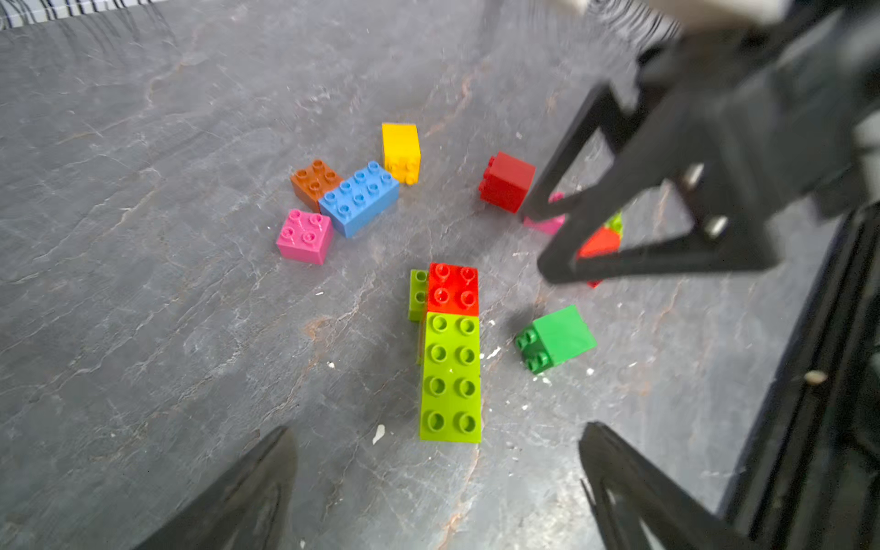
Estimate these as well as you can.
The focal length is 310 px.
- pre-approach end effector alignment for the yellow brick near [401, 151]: left: 31 mm and up: 56 mm
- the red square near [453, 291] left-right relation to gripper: right
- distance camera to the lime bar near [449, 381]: 167 mm
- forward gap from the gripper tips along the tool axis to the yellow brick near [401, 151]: 228 mm
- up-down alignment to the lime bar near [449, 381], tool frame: down: 34 mm
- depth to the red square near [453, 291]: 192 mm
